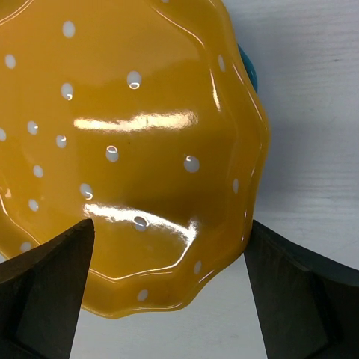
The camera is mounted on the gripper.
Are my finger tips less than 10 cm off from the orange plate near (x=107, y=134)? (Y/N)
Y.
